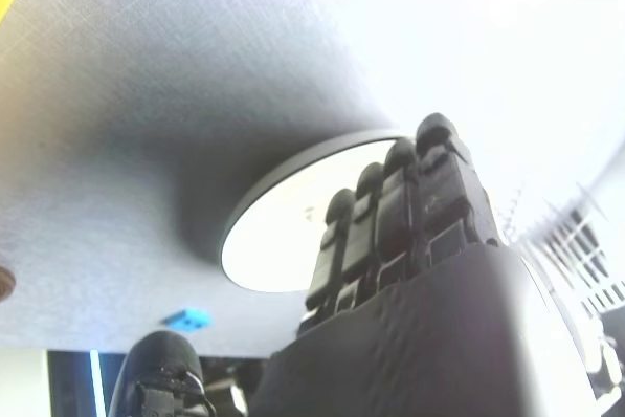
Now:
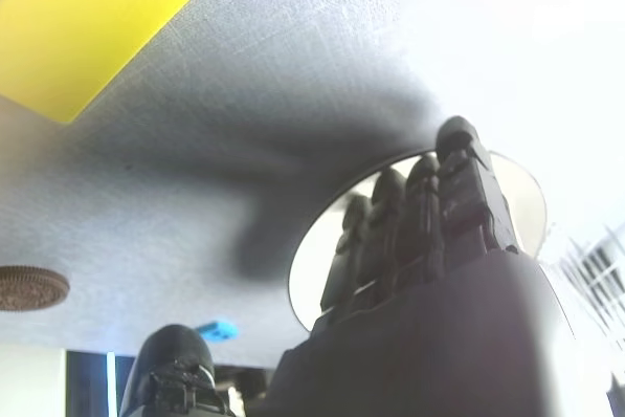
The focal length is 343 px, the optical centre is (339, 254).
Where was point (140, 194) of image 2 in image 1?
[63, 174]
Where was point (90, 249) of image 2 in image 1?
[26, 238]
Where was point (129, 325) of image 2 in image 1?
[92, 318]
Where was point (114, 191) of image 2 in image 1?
[34, 172]
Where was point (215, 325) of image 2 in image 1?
[184, 313]
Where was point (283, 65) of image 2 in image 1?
[180, 22]
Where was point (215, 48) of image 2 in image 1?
[101, 8]
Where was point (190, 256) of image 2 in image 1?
[136, 240]
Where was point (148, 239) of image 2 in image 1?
[85, 223]
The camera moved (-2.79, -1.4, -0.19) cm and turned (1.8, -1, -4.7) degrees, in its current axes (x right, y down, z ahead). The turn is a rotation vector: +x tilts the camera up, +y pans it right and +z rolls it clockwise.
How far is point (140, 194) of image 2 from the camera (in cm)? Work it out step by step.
Same point in image 1: (63, 174)
Lens distortion: small
With the camera's turn undone = (63, 174) rotated by (-1.8, 1, 4.7) degrees = (82, 165)
Parallax in x = 82 - 140 = -58 px
Pixels from centre = 82 - 339 = -257 px
Depth = (focal length · move right - pixels from centre · move ahead) / parallax = (343 · (-2.79) - (-257) · (-0.19)) / (-58) = (-956.97 - 48.83) / (-58) = -1005.8 / (-58) = 17.3 cm
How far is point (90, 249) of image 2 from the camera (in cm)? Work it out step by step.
Same point in image 1: (26, 238)
Lens distortion: small
With the camera's turn undone = (26, 238) rotated by (-1.8, 1, 4.7) degrees = (39, 224)
Parallax in x = 39 - 90 = -51 px
Pixels from centre = 39 - 339 = -300 px
Depth = (focal length · move right - pixels from centre · move ahead) / parallax = (343 · (-2.79) - (-300) · (-0.19)) / (-51) = (-956.97 - 57) / (-51) = -1013.97 / (-51) = 19.9 cm
